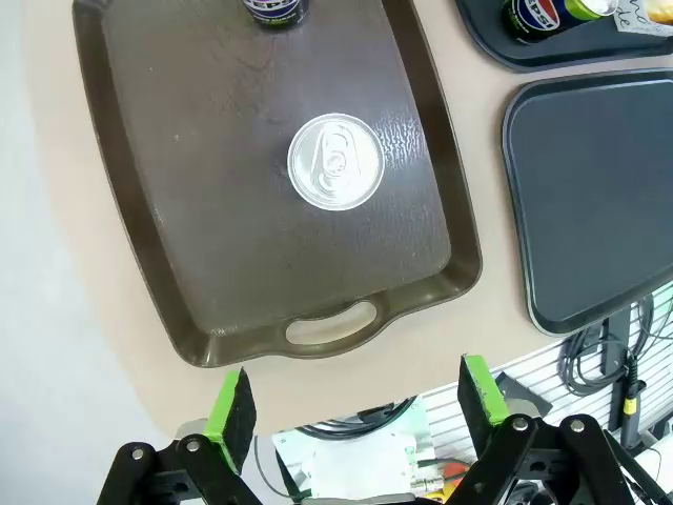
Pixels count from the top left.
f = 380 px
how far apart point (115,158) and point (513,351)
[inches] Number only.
17.3
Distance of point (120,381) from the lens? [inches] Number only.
14.1
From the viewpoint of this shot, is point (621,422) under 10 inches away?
No
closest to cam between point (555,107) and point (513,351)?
point (555,107)
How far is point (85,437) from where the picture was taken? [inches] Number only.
15.2
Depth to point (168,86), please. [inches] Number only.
10.9
